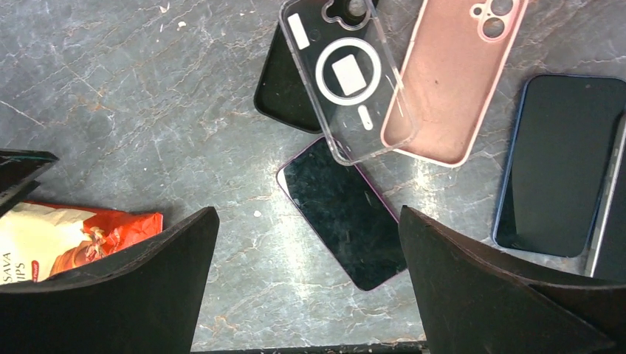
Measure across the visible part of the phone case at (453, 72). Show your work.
Physical span ≈ 7.6 cm
Endpoints: (407, 56), (494, 87)
Span in pixels = √((494 − 407)² + (87 − 56)²) = 92 px
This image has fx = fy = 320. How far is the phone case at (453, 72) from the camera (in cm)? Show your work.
Distance from the camera = focal length × physical span / span in pixels = 320 × 7.6 / 92 = 26.4 cm
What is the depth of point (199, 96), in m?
0.321
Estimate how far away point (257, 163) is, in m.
0.318
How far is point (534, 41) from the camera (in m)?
0.253
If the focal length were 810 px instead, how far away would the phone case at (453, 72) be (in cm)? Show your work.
Distance from the camera = focal length × physical span / span in pixels = 810 × 7.6 / 92 = 66.9 cm
